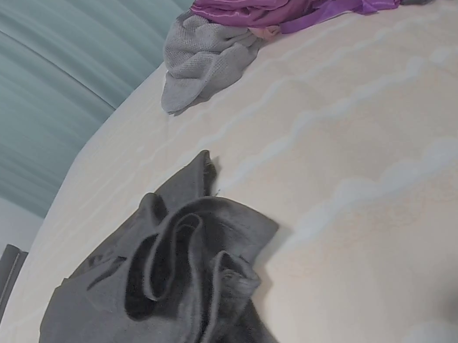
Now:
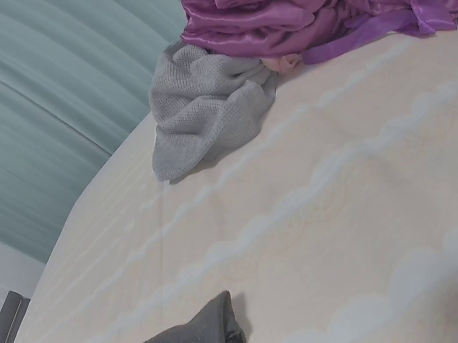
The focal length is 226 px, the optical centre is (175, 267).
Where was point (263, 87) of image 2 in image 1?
[248, 48]
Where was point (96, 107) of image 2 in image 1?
[103, 63]
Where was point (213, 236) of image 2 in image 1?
[202, 135]
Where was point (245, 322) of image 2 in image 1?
[217, 165]
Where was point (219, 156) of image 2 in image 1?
[212, 93]
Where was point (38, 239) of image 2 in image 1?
[37, 194]
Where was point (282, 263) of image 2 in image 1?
[240, 136]
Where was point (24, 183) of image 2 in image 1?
[26, 136]
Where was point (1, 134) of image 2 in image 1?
[5, 87]
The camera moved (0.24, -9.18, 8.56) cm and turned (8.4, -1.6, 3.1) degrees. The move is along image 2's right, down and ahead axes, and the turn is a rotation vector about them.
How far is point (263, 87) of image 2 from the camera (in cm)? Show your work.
Same point in image 1: (248, 48)
Lens distortion: too large to triangulate
Estimated depth ≈ 18.7 cm
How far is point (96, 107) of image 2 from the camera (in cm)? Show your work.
Same point in image 1: (103, 63)
Lens distortion: too large to triangulate
Estimated depth ≈ 118.7 cm
